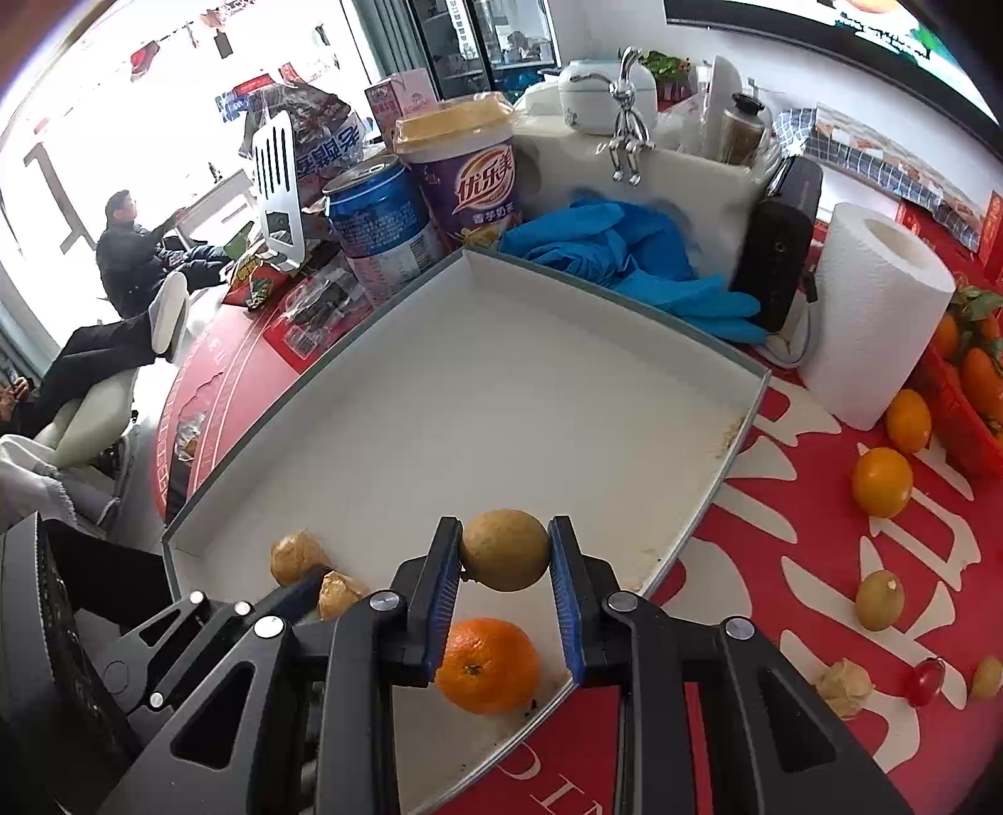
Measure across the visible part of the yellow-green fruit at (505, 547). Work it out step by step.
Physical size ≈ 2.5 cm
Endpoints: (505, 508), (505, 592)
Apparent size = 592 - 508 = 84 px
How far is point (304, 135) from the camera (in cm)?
25.3
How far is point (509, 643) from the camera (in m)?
0.12
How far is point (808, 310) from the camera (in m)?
0.14
